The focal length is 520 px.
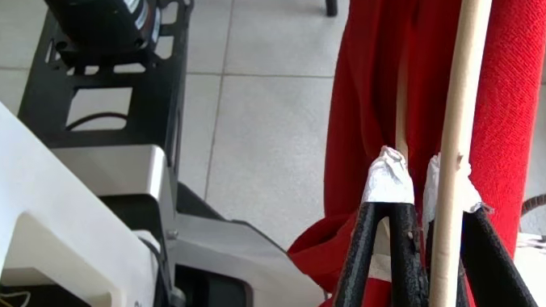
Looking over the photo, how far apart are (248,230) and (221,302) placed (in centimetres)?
10.7

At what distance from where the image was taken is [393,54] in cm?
15.6

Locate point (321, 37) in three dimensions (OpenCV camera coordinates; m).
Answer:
(0.121, -0.272, 1.252)

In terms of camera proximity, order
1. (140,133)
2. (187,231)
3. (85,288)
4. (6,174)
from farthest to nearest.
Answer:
(187,231)
(140,133)
(85,288)
(6,174)

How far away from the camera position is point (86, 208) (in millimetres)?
367

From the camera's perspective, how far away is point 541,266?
1.881 ft

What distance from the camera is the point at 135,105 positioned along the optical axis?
56.0 cm

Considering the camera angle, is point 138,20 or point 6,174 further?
point 138,20

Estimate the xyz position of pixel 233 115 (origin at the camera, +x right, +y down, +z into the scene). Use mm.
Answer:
(-76, -80, 1151)

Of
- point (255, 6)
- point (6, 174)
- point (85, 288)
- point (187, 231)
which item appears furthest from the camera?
point (255, 6)

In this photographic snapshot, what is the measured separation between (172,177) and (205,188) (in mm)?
525

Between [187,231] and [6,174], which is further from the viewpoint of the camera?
[187,231]

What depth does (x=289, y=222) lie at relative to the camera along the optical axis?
0.998 meters

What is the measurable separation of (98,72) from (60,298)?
237mm

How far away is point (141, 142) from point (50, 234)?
21.2 centimetres

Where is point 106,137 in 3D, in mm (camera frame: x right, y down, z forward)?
(-154, -14, 543)

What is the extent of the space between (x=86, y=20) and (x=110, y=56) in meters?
0.047

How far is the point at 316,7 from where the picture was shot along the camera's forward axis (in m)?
1.305

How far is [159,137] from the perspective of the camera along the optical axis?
533 mm

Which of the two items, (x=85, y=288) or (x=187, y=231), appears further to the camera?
(x=187, y=231)

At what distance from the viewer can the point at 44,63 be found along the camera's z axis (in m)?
0.603

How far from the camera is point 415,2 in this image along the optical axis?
0.477ft

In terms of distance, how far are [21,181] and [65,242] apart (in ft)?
0.188
